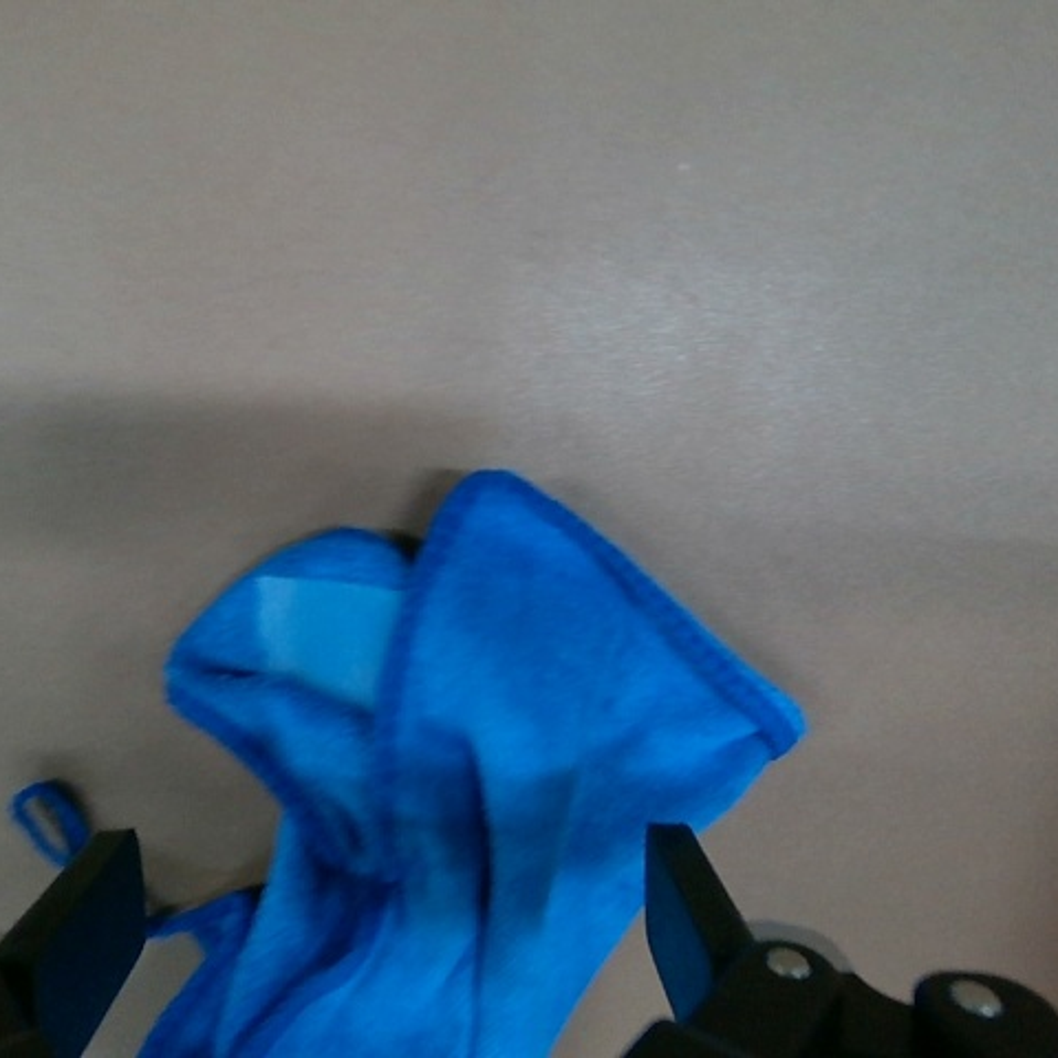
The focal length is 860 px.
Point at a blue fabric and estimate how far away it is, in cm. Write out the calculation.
Location: (472, 717)
Edge pixels: (181, 642), (594, 972)
Size in the image = sqrt((594 - 181)**2 + (972 - 642)**2) = 529 px
Real size ~ 11.6 cm
Distance = focal length * real size / size in the image = 860 * 11.6 / 529 = 18.9 cm
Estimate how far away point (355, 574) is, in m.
0.182
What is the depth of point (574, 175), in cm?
17.8
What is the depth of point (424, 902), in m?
0.178
